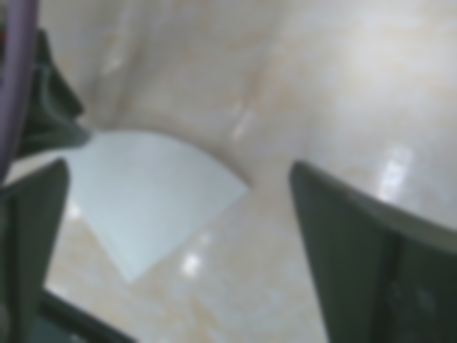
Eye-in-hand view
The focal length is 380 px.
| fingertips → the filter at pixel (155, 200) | 5 inches. |
